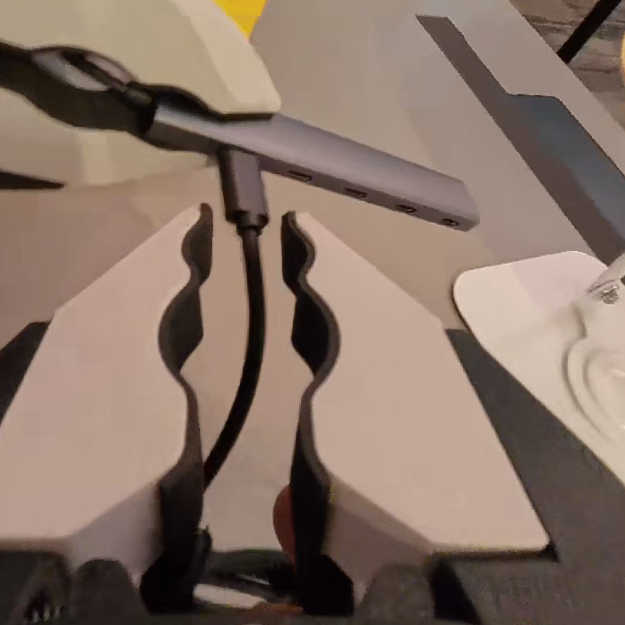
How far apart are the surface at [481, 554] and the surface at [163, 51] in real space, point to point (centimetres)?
Around 12.0 cm
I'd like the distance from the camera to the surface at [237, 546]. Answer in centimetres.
Around 27.1 cm
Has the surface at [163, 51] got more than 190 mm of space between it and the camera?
No
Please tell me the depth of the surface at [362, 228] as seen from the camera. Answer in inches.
Around 16.4 in
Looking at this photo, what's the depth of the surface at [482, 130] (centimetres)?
Around 54.8 cm
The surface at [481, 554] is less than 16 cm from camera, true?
Yes
